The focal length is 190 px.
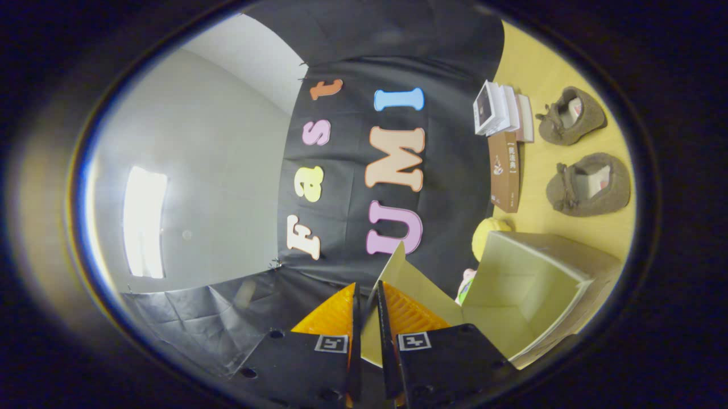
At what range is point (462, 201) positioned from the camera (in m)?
0.89

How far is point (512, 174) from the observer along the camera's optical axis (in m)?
0.43

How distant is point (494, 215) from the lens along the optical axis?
2.191 ft

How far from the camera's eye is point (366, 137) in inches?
38.60

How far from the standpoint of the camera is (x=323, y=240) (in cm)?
109.3

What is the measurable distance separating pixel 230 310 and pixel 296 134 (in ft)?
4.21

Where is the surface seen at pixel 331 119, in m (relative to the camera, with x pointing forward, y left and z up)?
(1.029, 0.230, 0.673)

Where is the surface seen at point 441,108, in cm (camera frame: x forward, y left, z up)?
(82.5, -40.4, 65.4)

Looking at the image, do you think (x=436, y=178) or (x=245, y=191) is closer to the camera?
(x=436, y=178)

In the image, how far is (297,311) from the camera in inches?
28.61

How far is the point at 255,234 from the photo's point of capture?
4.287 ft

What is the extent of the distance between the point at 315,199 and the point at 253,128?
1113 mm

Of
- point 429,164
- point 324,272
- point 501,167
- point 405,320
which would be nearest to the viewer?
point 405,320

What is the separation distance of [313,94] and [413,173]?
989 mm

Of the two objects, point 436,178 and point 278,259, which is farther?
point 278,259

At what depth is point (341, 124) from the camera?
101.2 cm

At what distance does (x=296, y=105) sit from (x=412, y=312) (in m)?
1.52

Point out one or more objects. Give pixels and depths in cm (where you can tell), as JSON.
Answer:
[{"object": "light wooden tabletop", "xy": [546, 187]}, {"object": "black cloth wall", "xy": [364, 187], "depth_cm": 100.4}, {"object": "pale grey wall", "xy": [227, 170], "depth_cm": 113.5}]
